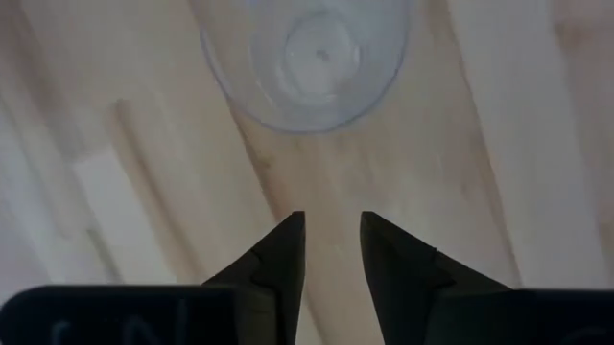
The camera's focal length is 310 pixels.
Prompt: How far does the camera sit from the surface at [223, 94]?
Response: Close to 19.9 cm.

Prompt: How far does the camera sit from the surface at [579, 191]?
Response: Close to 17.8 cm.

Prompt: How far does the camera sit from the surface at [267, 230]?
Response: Close to 21.4 cm.

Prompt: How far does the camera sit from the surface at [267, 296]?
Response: Close to 5.2 cm.

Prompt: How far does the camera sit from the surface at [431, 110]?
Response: Close to 18.2 cm.

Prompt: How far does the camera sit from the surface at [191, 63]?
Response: Close to 19.8 cm.

